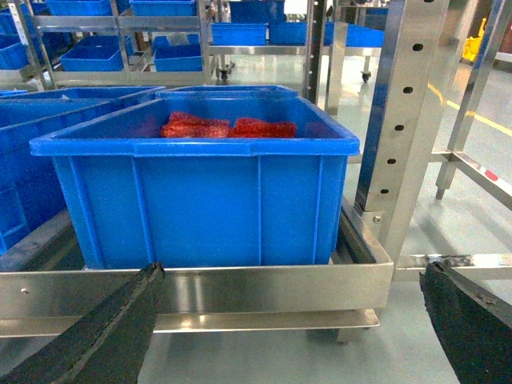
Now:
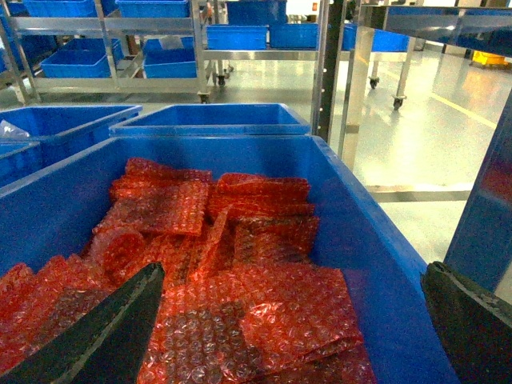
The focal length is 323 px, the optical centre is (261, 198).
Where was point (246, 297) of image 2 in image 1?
hidden
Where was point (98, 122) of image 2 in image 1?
[138, 94]
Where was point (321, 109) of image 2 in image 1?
[309, 86]
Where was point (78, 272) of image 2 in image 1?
hidden
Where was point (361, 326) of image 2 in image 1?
hidden
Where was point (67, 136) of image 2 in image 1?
[124, 99]
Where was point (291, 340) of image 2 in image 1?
hidden
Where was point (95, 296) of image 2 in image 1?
hidden
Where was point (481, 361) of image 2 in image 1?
on the gripper
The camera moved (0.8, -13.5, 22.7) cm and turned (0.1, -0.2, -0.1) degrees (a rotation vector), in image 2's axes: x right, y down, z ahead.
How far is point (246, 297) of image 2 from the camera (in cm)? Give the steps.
In image 1: hidden, so can't triangulate
Depth ≈ 26.1 cm
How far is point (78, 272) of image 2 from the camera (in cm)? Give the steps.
In image 1: hidden, so can't triangulate
Depth ≈ 28.7 cm
